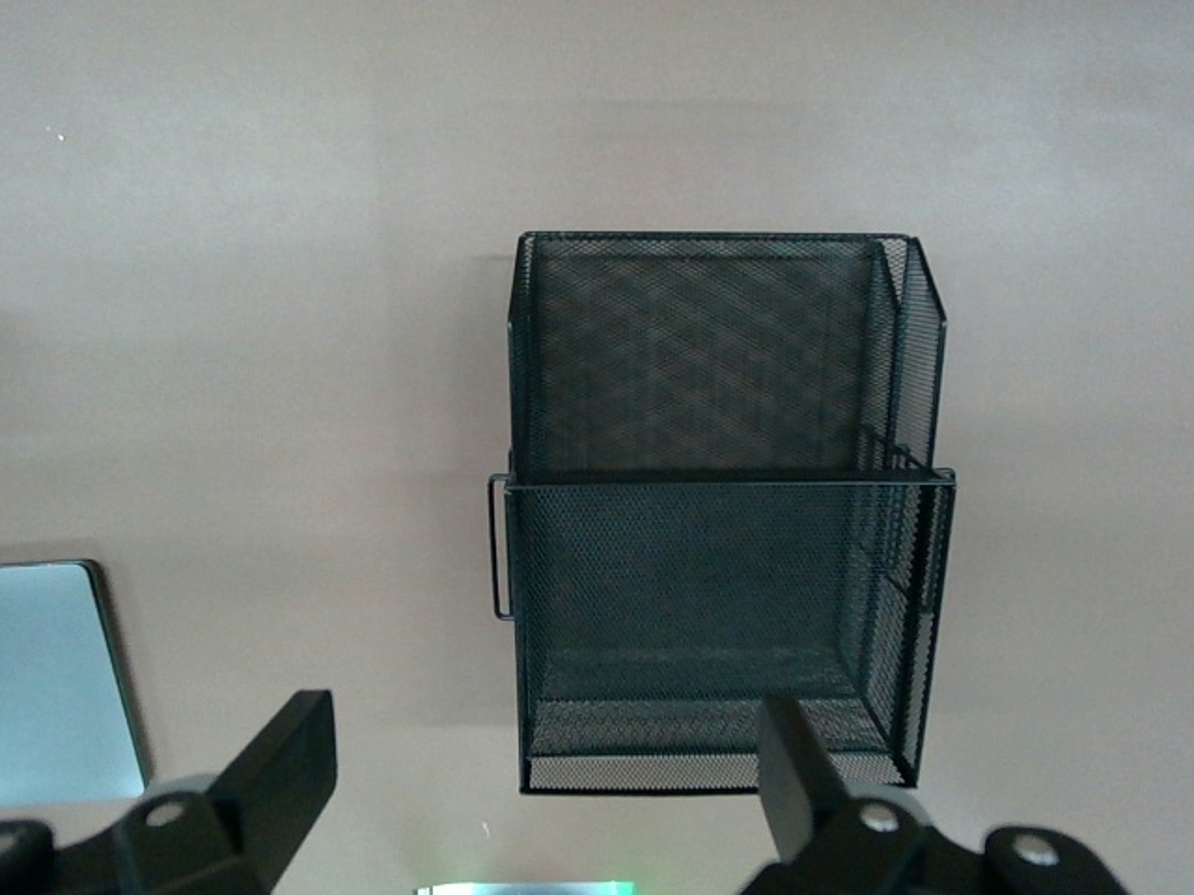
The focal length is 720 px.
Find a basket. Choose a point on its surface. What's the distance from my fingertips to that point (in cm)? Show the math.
Where the fingertips would meet: at (553, 713), depth ≈ 16.4 cm
Basket: at (728, 504), depth ≈ 54.9 cm
Forward = object depth − fingertip depth = 54.9 − 16.4 = 38.5 cm
Right of the fingertips ≈ 10.7 cm
Down from the fingertips ≈ -1.9 cm
Straight-line distance = √(forward² + right² + down²) = √(38.5² + 10.7² + (-1.9)²) = 40.0 cm
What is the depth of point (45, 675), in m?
0.57
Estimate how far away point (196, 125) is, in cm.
48.3
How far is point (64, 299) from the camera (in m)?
0.51
